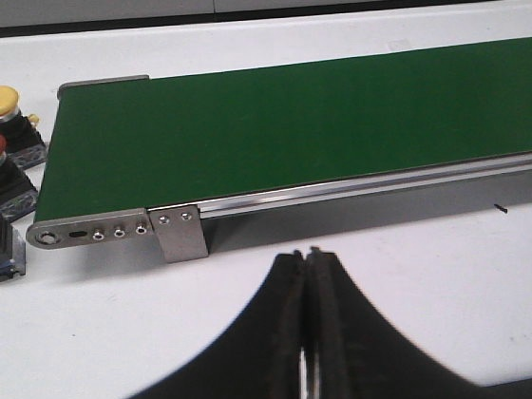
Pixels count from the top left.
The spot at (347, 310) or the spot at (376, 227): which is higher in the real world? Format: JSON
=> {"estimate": "spot at (347, 310)"}
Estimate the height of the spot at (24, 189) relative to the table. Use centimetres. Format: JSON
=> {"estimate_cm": 2.5}
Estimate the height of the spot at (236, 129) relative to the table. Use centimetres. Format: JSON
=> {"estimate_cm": 6.8}
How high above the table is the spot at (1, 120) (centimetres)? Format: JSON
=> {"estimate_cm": 6.1}
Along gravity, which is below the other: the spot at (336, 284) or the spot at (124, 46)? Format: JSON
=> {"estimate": "spot at (124, 46)"}
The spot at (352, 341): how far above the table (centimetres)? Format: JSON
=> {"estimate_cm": 26.1}
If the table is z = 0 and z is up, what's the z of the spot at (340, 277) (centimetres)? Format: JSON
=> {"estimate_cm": 24.4}
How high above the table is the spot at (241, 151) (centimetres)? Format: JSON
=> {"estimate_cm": 6.9}
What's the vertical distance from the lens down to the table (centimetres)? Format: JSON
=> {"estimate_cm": 33.7}
